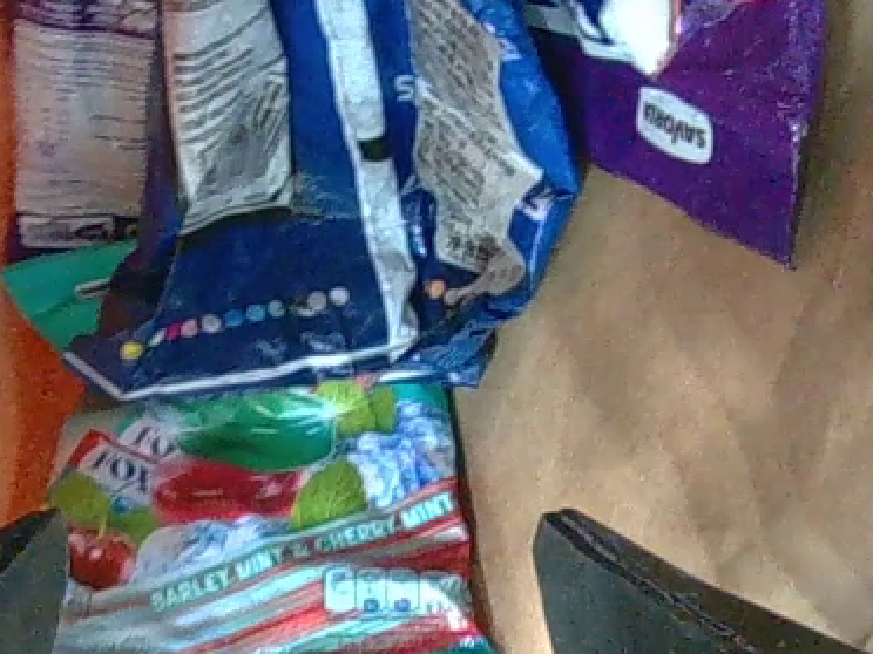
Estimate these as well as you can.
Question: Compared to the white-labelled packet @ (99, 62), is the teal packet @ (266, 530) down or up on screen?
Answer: down

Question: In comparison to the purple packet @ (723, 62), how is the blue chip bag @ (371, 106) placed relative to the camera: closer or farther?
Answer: farther

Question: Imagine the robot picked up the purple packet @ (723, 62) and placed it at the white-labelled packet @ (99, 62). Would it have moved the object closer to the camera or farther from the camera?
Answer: farther

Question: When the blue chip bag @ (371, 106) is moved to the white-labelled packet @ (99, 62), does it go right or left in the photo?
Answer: left

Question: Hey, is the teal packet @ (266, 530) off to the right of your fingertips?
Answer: no

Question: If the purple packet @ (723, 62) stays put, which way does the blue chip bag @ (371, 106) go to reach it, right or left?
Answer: right

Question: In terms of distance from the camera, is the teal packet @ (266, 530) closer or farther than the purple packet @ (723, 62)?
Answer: farther

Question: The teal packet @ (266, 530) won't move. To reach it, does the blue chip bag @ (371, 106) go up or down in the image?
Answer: down

